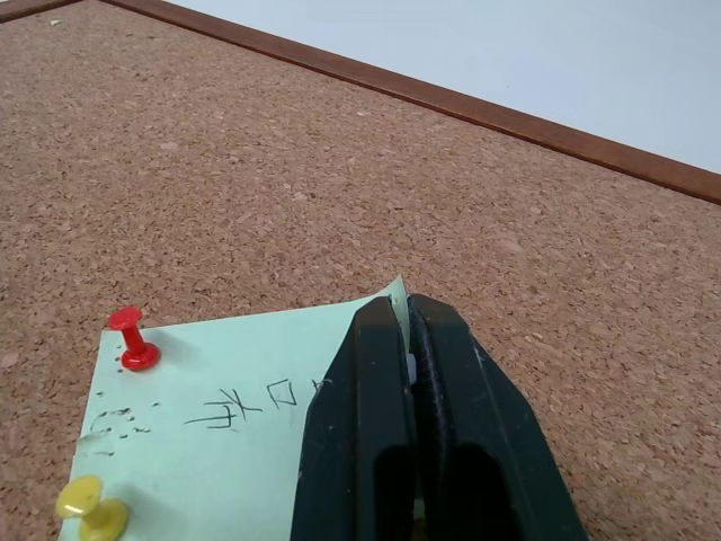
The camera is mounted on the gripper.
Q1. Camera-wise, point 659,142 or point 122,374, which is closer?
A1. point 122,374

Q2. Quick sanity check: point 230,90 more than 0.09 m out from the camera? Write 1 for yes and 0 for no.
A2. 1

Q3. Can you tell how far point 266,90 is from the camera (m)?
A3. 0.187 m

Q4. What is the distance between the camera and point 675,424 (m)?
A4. 0.098 m

Q5. Calculate the distance from point 659,142 to point 675,424. [m]
A5. 0.154 m

